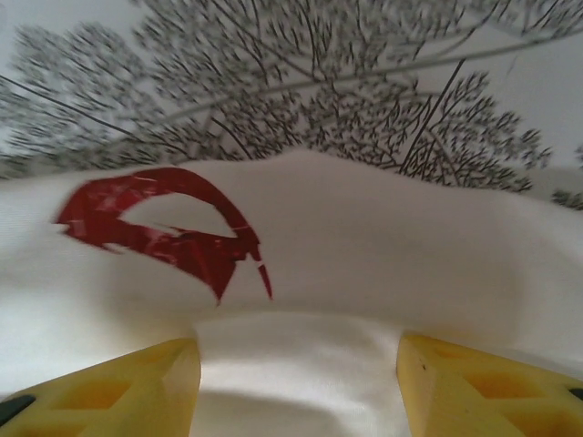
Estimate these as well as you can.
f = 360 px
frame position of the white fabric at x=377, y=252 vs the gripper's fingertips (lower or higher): higher
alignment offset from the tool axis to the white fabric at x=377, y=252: 1 in right and 1 in up
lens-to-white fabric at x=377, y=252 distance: 3 in
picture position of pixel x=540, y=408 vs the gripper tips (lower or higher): lower
